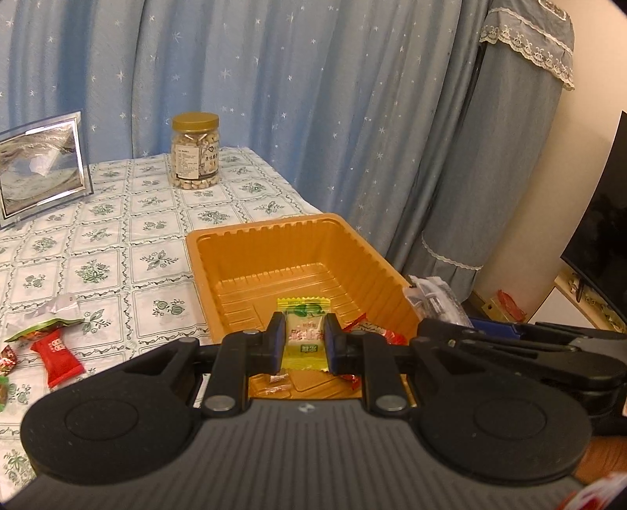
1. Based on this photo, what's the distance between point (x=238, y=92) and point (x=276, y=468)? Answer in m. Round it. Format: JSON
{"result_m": 0.84}
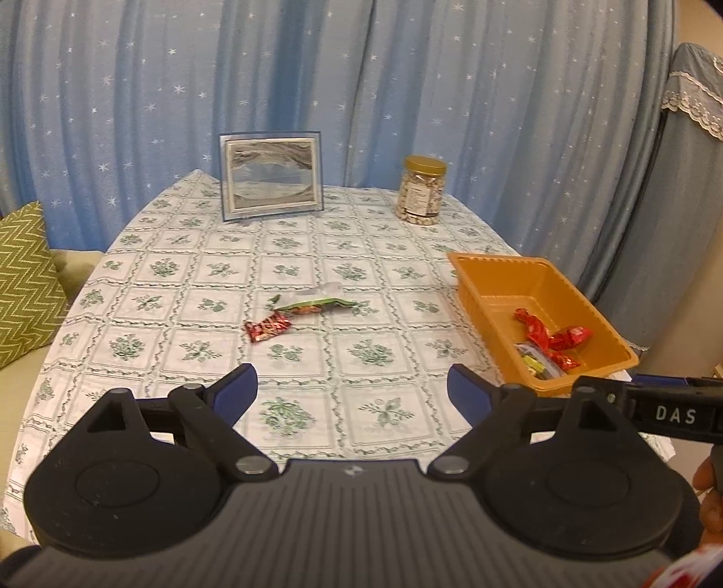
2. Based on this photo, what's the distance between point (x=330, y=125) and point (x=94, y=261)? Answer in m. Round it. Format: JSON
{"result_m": 0.79}
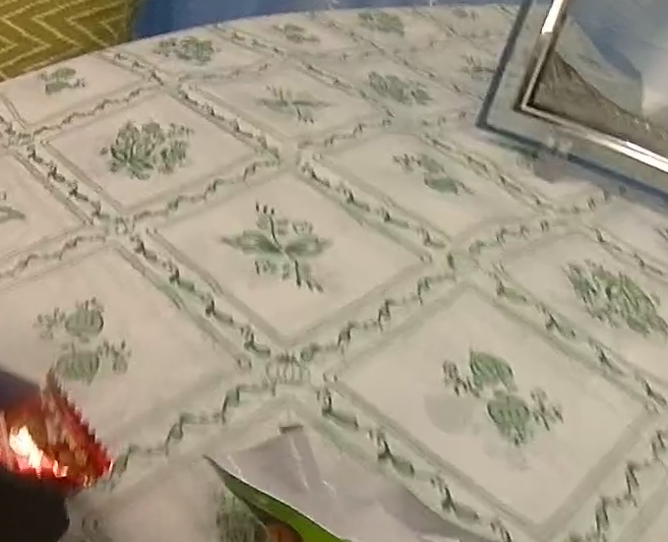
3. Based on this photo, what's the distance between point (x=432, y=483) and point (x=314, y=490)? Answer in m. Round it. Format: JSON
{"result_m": 0.05}
